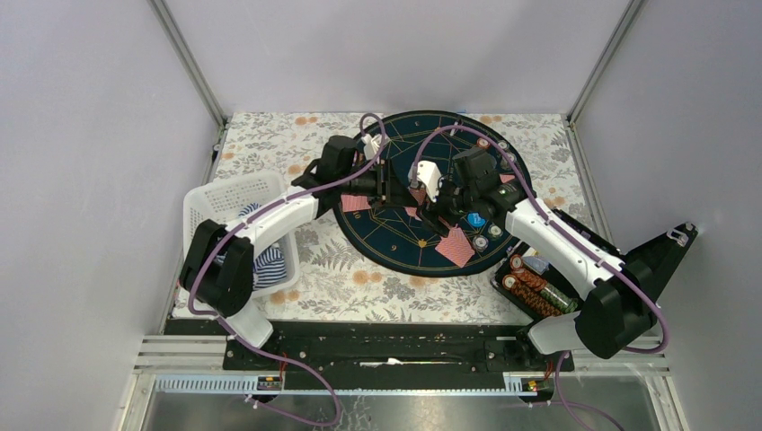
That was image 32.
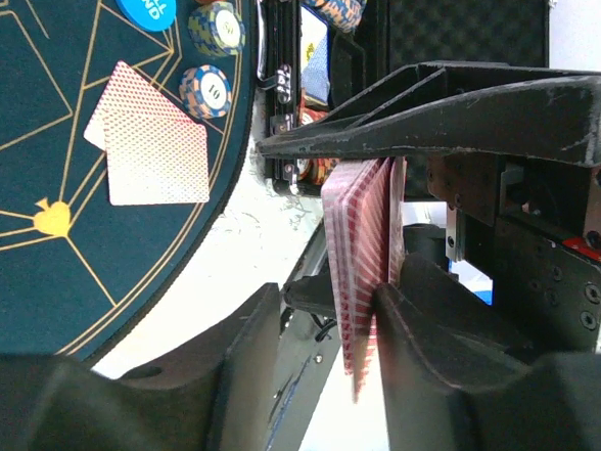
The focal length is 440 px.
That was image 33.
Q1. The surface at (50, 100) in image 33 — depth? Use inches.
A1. 10.6 in

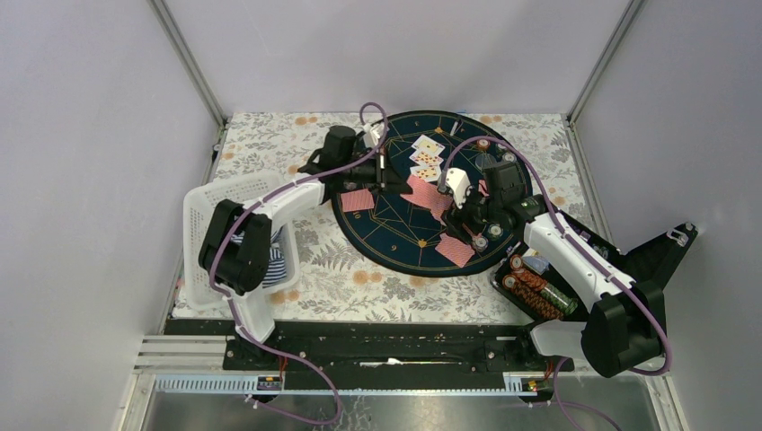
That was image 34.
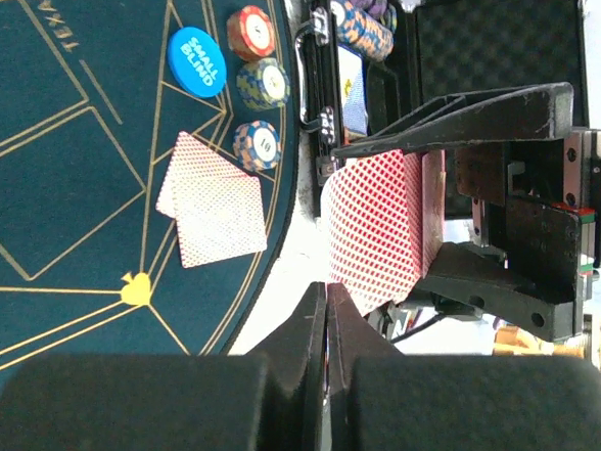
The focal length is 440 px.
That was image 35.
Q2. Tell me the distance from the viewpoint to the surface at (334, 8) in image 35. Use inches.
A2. 17.2 in

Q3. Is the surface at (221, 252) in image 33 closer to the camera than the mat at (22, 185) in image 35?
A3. no

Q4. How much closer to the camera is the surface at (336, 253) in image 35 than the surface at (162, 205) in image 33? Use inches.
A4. 5.5 in

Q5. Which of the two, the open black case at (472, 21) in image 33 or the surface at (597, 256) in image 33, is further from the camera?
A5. the open black case at (472, 21) in image 33

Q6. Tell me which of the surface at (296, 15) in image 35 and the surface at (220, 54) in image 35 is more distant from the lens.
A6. the surface at (296, 15) in image 35

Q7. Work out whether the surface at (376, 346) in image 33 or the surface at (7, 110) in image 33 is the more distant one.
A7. the surface at (7, 110) in image 33

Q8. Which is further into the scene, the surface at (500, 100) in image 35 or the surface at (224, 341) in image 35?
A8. the surface at (224, 341) in image 35

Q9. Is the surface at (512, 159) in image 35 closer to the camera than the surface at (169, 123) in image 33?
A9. yes

